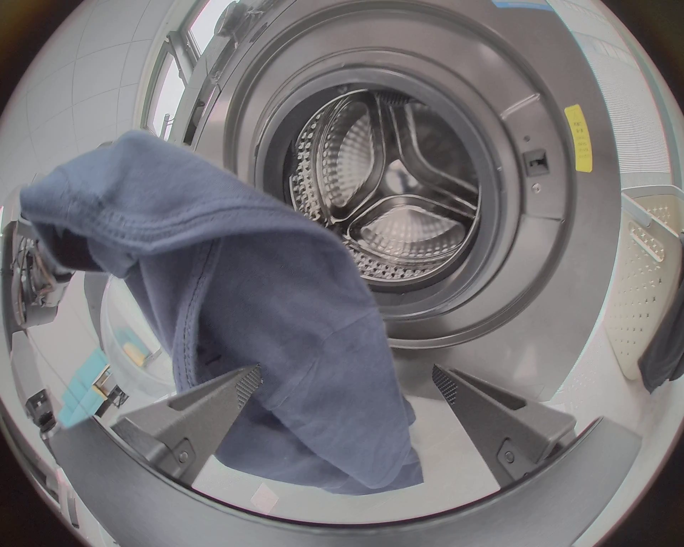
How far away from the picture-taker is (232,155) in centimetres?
23.2

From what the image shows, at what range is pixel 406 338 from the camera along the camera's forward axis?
0.285m

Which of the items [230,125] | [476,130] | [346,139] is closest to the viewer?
[476,130]

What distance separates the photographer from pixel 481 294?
0.182 m

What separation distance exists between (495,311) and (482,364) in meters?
0.115

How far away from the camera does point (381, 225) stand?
0.513m

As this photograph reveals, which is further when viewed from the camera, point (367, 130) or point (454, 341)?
point (367, 130)

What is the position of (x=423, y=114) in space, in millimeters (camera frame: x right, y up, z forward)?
(173, 345, 305)

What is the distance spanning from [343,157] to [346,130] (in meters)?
0.073

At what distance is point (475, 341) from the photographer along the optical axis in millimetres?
214

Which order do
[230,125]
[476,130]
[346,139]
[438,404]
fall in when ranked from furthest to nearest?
[346,139], [438,404], [230,125], [476,130]

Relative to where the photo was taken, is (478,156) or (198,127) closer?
(478,156)

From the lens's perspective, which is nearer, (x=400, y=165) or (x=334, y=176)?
(x=400, y=165)

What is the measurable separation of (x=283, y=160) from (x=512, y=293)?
0.351 metres

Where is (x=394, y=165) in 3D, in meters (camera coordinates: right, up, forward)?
(0.120, 0.251, 0.387)

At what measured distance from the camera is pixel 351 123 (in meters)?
0.392

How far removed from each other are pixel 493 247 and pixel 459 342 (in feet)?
0.484

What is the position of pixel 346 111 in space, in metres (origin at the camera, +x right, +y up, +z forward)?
(0.009, 0.409, 0.376)

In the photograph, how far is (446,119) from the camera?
0.109 m

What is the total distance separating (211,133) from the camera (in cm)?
21.4

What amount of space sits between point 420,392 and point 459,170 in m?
0.515

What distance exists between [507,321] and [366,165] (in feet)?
1.443

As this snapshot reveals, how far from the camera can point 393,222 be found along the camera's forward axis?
1.593ft
